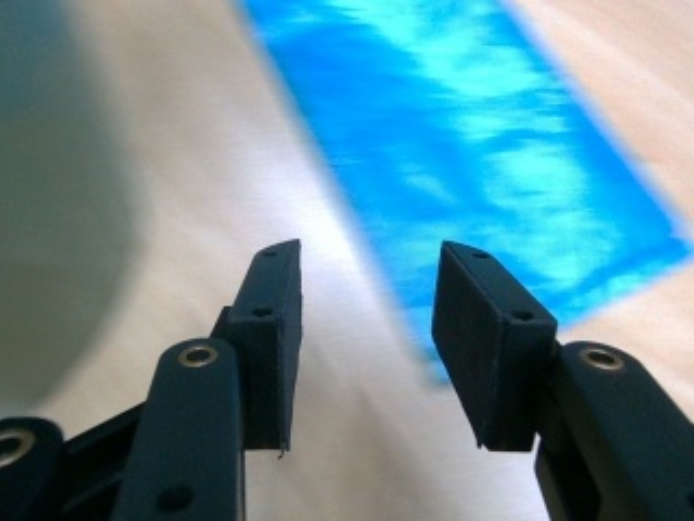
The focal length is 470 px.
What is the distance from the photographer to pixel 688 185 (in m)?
0.193

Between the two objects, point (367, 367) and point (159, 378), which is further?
point (367, 367)

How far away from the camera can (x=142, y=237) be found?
0.166 meters

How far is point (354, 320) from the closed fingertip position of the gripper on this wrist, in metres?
0.047

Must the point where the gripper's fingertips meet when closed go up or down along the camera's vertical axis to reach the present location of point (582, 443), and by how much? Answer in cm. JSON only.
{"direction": "down", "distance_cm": 1.7}

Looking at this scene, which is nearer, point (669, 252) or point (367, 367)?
point (367, 367)

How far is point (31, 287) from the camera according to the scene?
0.157 meters

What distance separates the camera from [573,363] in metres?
0.069

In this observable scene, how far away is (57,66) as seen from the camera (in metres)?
0.196

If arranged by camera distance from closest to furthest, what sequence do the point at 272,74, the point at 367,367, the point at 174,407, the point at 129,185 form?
the point at 174,407 → the point at 367,367 → the point at 129,185 → the point at 272,74

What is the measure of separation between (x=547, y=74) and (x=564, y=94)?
1.3 cm

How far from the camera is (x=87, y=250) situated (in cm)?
16.3

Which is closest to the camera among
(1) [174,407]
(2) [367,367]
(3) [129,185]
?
(1) [174,407]

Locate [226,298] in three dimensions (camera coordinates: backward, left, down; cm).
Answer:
(-15.9, 4.1, 1.3)

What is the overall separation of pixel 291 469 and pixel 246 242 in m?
0.077

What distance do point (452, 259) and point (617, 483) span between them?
0.166 feet

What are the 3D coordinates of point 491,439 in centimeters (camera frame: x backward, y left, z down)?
(-7.9, -2.4, 3.0)

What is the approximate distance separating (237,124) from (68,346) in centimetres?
10.3

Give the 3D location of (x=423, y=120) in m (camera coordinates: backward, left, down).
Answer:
(-0.198, -0.032, -0.058)

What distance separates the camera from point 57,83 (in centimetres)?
19.1

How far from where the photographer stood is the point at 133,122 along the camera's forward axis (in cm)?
18.6

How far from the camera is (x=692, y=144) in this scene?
20.3 cm

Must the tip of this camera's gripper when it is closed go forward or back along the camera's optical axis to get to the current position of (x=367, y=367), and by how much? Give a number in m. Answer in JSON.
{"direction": "forward", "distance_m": 0.039}

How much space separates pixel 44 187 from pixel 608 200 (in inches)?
8.51

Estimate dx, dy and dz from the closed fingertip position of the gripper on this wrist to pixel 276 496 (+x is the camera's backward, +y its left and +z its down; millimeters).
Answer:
(-20, 23, 61)

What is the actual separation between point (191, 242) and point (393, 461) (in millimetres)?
99

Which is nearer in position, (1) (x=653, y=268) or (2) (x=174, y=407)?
(2) (x=174, y=407)
